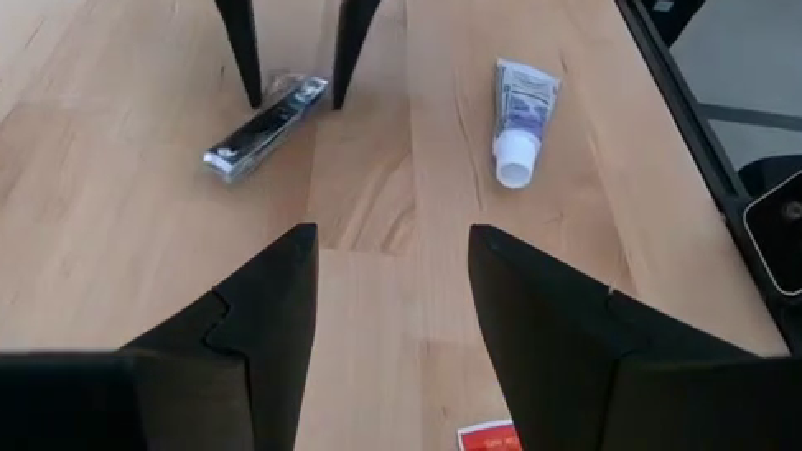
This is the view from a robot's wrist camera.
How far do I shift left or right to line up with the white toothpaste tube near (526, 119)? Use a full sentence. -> I need to move sideways to line up with the white toothpaste tube near (526, 119), and the move is 0.071 m to the right.
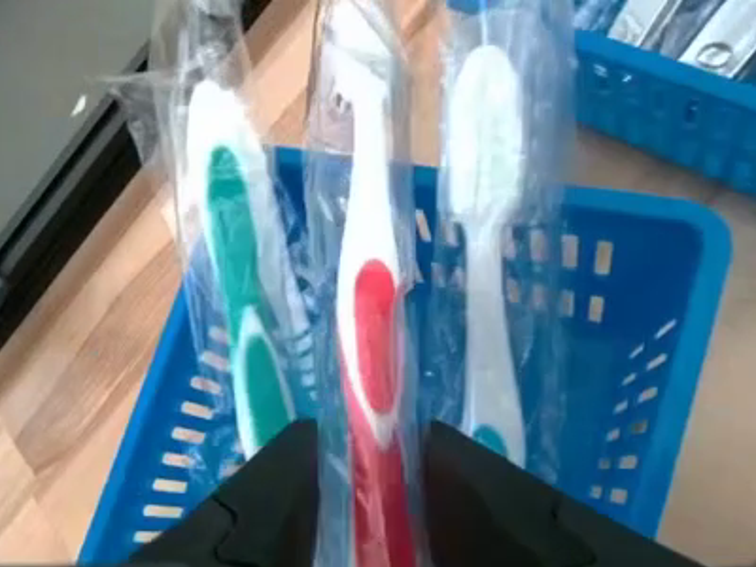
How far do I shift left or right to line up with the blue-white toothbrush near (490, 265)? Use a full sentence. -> I need to move sideways to line up with the blue-white toothbrush near (490, 265), and the move is 0.021 m to the right.
